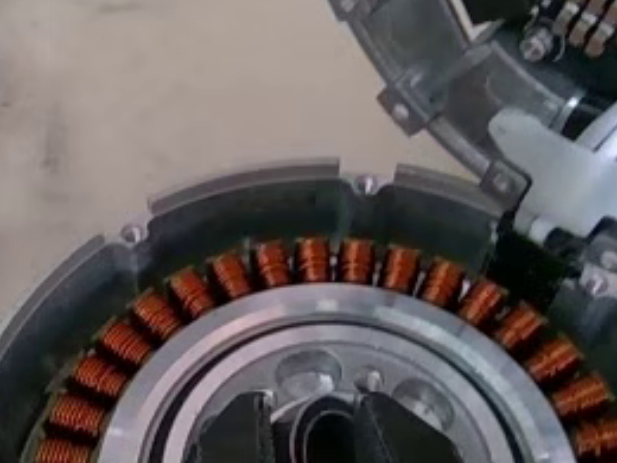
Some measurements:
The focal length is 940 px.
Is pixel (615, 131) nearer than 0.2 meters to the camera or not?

Yes.

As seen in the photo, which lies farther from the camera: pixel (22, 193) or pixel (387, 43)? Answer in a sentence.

Seen from the camera, of pixel (22, 193) and pixel (387, 43) the further one is pixel (22, 193).

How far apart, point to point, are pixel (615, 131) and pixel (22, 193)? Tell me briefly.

The straight-line distance between pixel (615, 131) and pixel (22, 193) is 0.102 meters.

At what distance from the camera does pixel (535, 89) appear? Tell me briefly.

From the lens, pixel (535, 89) is about 0.116 meters away.

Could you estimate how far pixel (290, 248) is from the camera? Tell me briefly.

Pixel (290, 248) has a depth from the camera of 0.133 meters.

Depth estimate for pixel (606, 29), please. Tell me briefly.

The picture puts pixel (606, 29) at a depth of 0.109 meters.

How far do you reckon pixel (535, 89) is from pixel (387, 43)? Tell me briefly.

Straight-line distance, pixel (535, 89) to pixel (387, 43): 0.019 meters.

